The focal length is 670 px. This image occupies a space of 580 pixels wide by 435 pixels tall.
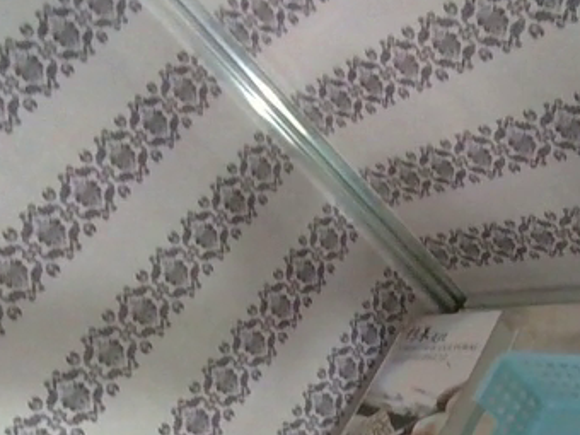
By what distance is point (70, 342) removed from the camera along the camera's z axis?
0.73 metres

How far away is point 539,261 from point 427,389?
216mm

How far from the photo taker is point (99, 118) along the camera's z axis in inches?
30.60

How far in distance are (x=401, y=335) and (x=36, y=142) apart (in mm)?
520

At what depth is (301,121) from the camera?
2.895ft

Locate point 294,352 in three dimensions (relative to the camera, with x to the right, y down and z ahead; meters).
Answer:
(0.006, 0.176, 0.864)

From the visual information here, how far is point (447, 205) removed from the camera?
851mm

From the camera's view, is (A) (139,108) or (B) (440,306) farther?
(B) (440,306)

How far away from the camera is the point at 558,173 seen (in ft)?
2.30

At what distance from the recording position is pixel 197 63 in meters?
0.85

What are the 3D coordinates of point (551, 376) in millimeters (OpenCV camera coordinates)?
(257, 155, 638)

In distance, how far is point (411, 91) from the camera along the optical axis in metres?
0.74

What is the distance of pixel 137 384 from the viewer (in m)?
0.76

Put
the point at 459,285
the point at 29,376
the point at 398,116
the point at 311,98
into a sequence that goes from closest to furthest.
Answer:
the point at 29,376, the point at 398,116, the point at 311,98, the point at 459,285

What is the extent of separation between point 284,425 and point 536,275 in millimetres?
377

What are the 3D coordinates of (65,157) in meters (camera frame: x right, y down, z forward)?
(-0.246, -0.064, 0.752)

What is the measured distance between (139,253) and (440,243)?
40.6 cm

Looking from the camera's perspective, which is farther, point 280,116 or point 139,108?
point 280,116

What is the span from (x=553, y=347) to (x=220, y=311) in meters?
0.39

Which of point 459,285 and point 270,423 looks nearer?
point 270,423

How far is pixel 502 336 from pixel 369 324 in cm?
20.3

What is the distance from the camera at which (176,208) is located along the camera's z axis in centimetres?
81.0

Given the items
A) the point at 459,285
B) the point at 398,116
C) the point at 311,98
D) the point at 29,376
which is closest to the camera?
the point at 29,376
